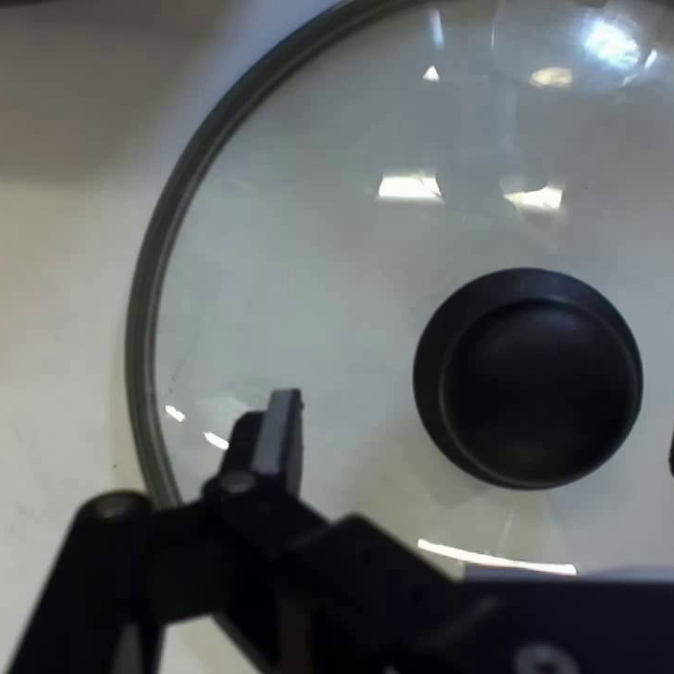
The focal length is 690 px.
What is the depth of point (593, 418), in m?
0.175
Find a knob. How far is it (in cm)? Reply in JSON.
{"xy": [540, 388], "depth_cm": 17.6}
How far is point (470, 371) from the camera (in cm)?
18.1
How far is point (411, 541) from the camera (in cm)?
23.3
